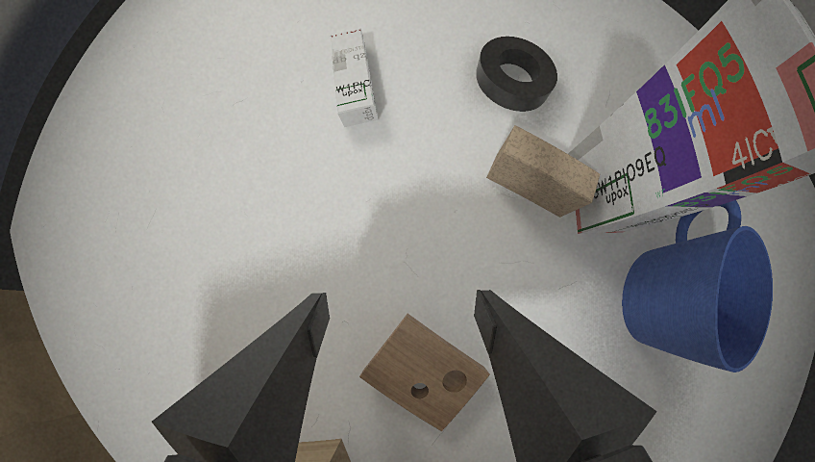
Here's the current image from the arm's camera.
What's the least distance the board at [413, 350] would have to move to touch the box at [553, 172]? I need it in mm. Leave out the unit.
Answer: 100
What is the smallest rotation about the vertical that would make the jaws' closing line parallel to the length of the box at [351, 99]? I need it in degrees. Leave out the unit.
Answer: 80
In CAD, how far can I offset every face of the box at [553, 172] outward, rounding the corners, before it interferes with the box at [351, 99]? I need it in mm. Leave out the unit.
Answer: 84
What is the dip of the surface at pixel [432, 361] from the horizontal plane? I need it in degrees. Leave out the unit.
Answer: 0
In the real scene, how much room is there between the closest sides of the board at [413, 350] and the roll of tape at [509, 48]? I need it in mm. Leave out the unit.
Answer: 158
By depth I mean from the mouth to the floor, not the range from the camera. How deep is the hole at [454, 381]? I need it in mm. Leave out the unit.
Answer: 8
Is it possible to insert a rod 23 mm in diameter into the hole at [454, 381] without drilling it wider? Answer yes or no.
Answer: No
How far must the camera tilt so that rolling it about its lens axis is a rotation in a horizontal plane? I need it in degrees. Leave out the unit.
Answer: 9
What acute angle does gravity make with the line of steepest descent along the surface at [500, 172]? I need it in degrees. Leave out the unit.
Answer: 0
